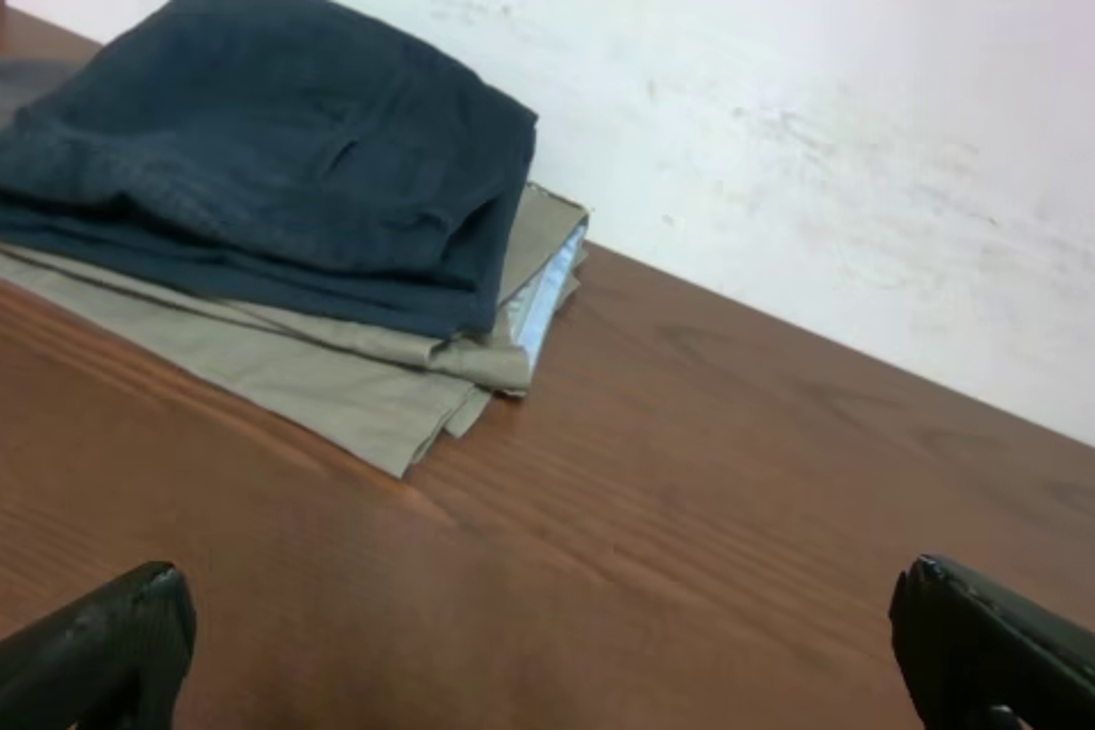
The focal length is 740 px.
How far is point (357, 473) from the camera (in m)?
0.330
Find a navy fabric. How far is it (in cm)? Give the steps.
Position in the image: (274, 160)
Endpoints: (61, 88), (514, 213)
Size in pixels = √((514 − 61)² + (213 − 88)²) = 470 px
True size ≈ 25.1 cm
Depth = focal length × true size / size in pixels = 740 × 25.1 / 470 = 39.5 cm
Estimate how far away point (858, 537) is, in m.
0.413
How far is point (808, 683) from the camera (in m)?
0.318
